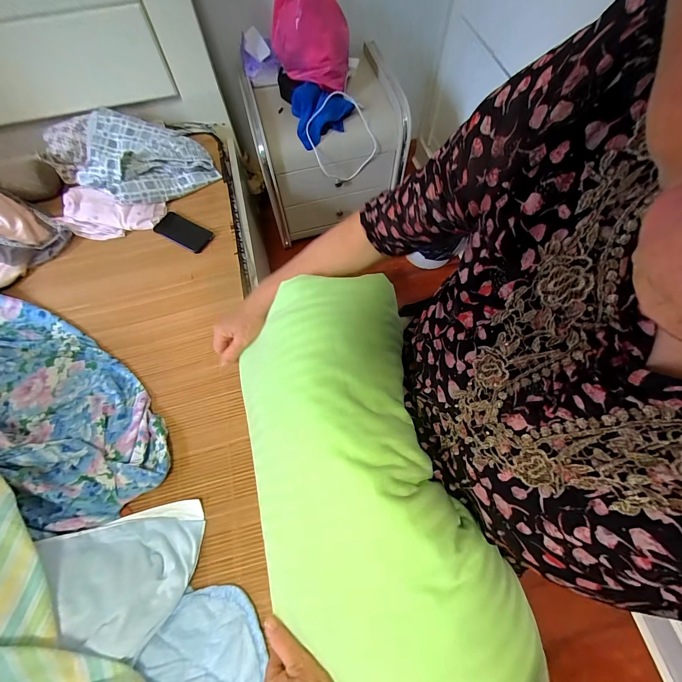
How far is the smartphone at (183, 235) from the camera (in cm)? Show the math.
Edges: (160, 220), (208, 244)
Actual size across the line of sight: about 14.6 cm
Size in pixels = sqrt((208 - 160)^2 + (244 - 220)^2) = 54 px
Focal length: about 310 px
Depth = focal length * actual size / size in pixels = 310 * 14.6 / 54 = 83.8 cm
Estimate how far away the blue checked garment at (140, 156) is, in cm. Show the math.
Edges: (86, 136), (220, 178)
Actual size across the line of sight: about 40.0 cm
Size in pixels = sqrt((220 - 86)^2 + (178 - 136)^2) = 140 px
Depth = focal length * actual size / size in pixels = 310 * 40.0 / 140 = 88.6 cm
